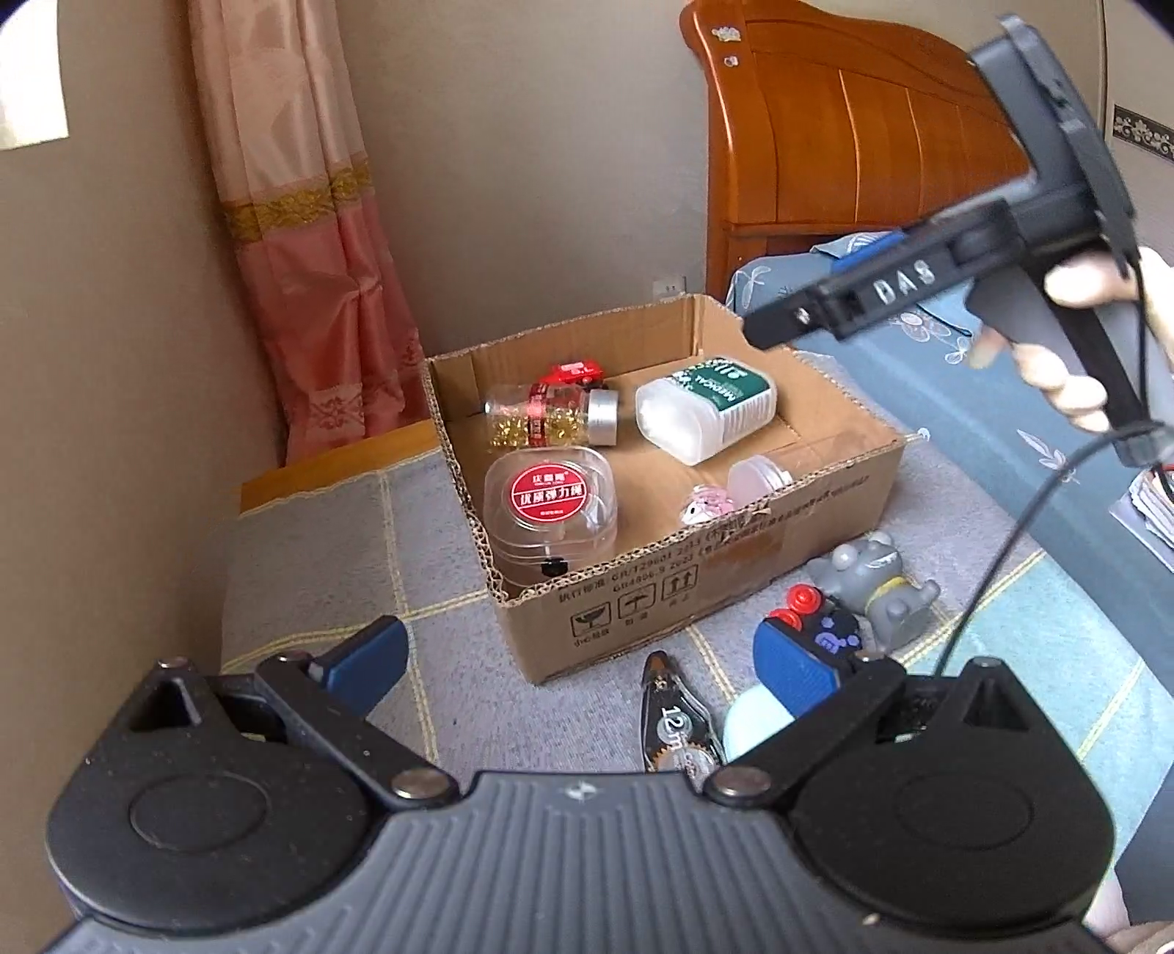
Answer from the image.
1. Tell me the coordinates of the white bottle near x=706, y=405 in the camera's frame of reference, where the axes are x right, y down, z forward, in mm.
(83, -57, 350)
